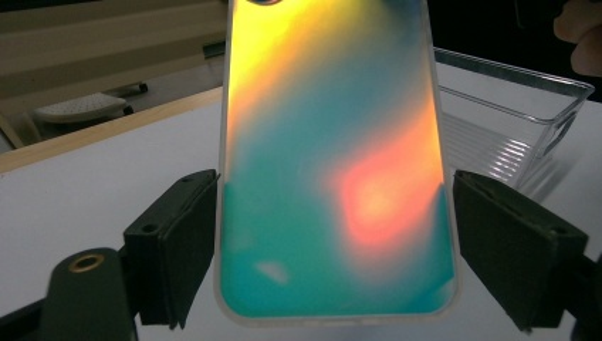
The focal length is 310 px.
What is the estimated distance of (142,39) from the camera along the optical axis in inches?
48.67

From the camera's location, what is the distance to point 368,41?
0.386 feet

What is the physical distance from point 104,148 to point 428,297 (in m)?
0.376

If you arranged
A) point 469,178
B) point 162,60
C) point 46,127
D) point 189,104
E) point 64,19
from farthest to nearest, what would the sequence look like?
point 46,127
point 162,60
point 64,19
point 189,104
point 469,178

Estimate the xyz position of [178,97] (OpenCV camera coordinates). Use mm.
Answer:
(-775, -460, 1933)

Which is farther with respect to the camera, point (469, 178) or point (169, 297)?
point (469, 178)

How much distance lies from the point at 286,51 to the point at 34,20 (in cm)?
133.9

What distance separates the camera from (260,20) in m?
0.120

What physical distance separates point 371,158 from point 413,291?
0.040 metres

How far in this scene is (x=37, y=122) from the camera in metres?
1.613

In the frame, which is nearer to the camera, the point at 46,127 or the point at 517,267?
the point at 517,267

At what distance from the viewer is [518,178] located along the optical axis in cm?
26.2

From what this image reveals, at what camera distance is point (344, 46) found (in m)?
0.117

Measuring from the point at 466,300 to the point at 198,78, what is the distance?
228.6cm

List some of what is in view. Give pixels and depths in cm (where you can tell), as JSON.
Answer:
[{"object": "phone case", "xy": [334, 162], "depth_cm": 9.6}, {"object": "clear tray", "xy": [513, 107]}]

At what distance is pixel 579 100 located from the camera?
248mm

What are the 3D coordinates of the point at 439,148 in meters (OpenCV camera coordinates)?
(0.043, -0.007, 0.096)

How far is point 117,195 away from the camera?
11.22 inches
